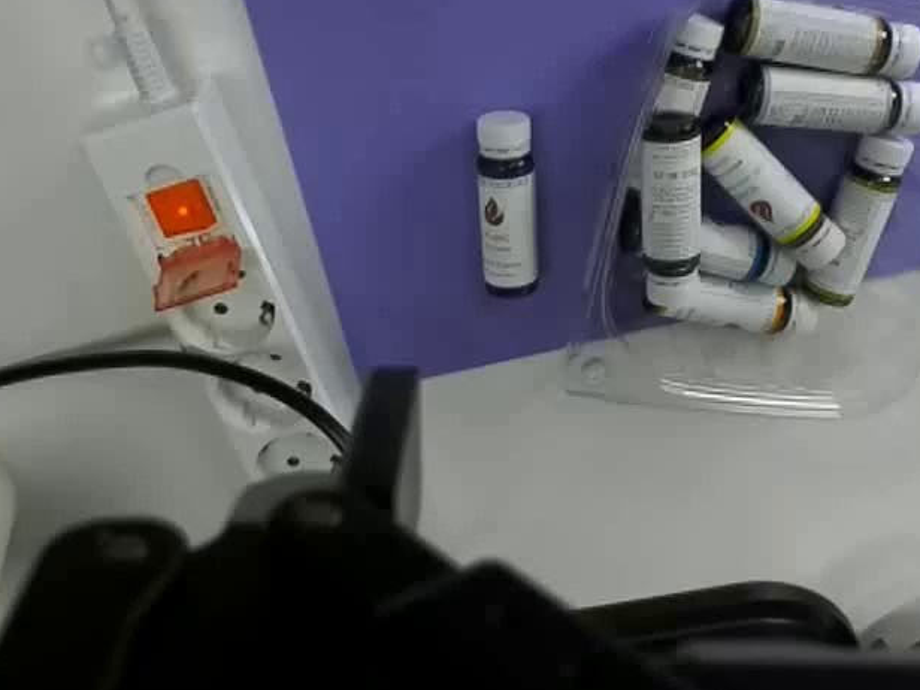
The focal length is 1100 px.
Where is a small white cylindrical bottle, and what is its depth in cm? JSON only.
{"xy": [871, 182], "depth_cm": 46.8}
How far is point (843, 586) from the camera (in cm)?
61.0
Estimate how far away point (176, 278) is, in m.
0.426
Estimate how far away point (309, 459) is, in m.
0.489
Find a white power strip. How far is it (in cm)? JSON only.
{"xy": [253, 324], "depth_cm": 46.2}
